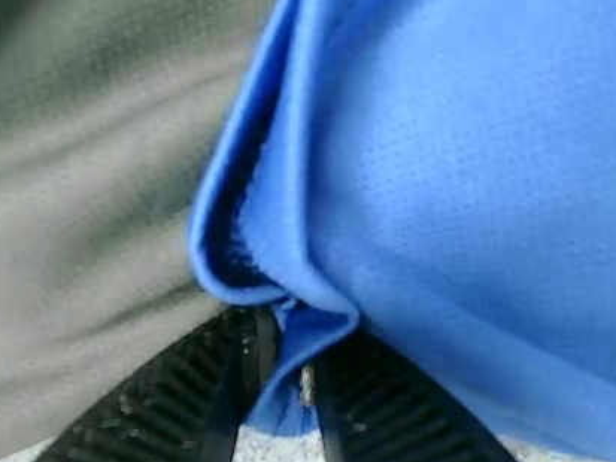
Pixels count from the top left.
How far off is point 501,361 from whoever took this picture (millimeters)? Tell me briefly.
Somewhere near 118mm.
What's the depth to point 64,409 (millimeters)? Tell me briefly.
Approximately 127mm.
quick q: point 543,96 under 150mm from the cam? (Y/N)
Y
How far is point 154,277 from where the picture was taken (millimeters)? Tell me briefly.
Estimated at 112mm.
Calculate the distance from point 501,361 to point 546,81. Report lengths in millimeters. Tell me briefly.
48mm or so.
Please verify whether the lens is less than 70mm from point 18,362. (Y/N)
N
